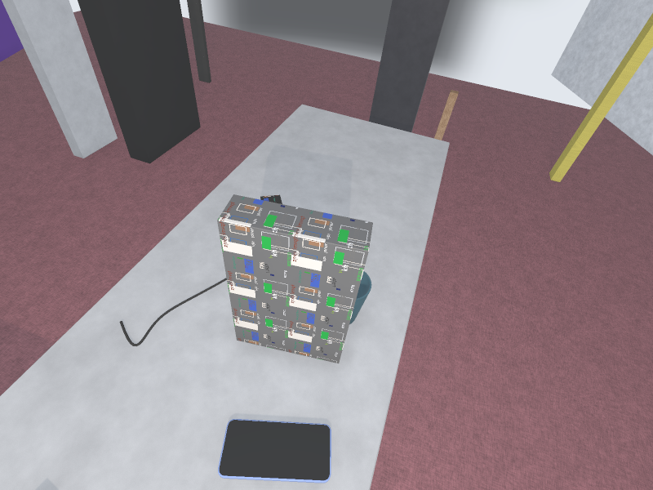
Question: What's the camera depth reading for the box located at (x=292, y=274)? Reply in plain English.
Answer: It's 480 millimeters away.

Question: How far from the camera would you say the phone located at (x=276, y=451) is? Reply in plain English.
Answer: Roughly 517 millimeters from the viewpoint.

Question: Please compute the straight-line distance between the box located at (x=292, y=274) and the phone located at (x=276, y=451). Reply in plain English.
Answer: Looks like 265 millimeters.

